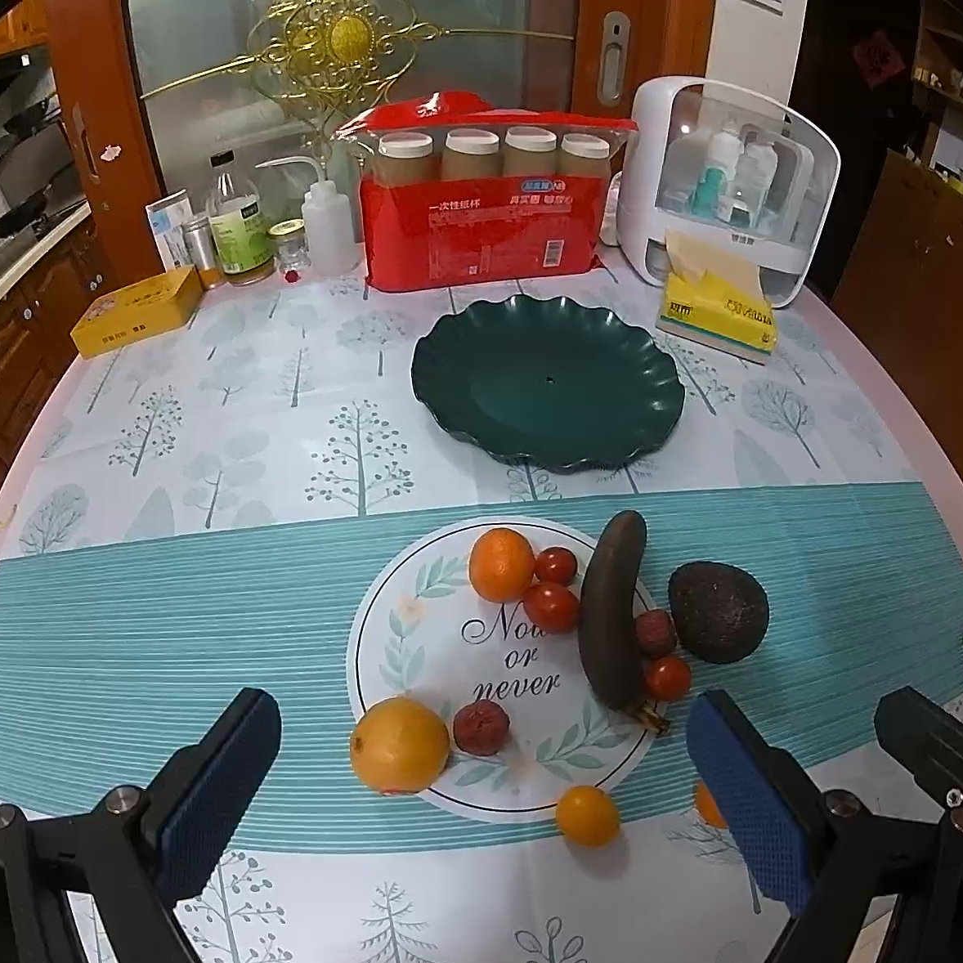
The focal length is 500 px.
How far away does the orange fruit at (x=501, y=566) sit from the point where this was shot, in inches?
It's about 12 in away.
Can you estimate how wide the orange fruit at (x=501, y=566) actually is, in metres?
Probably around 0.04 m.
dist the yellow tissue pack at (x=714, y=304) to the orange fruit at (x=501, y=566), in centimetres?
About 39 cm apart.
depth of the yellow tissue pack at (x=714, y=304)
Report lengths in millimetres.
446 mm from the camera.
